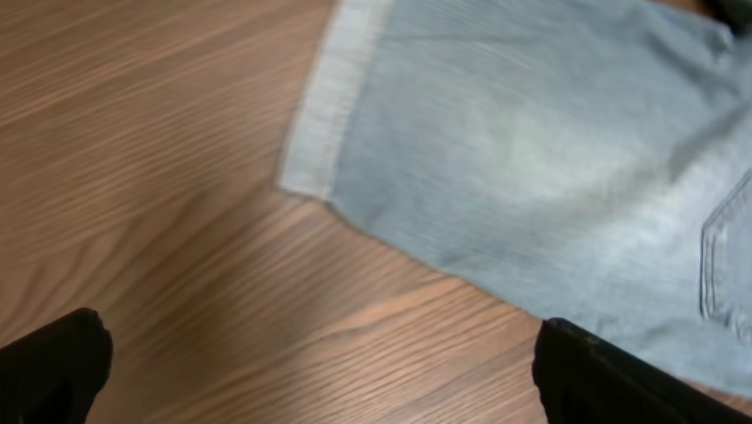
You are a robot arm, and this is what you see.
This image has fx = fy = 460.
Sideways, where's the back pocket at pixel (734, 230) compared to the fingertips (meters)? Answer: 0.317 m right
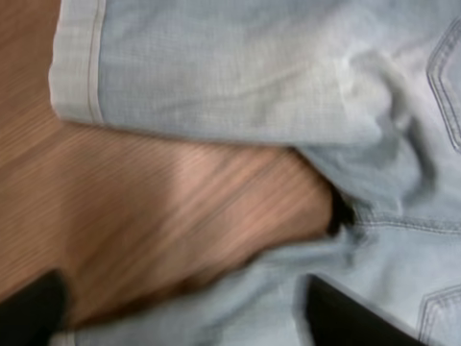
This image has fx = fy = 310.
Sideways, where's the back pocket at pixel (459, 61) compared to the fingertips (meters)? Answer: 0.251 m right
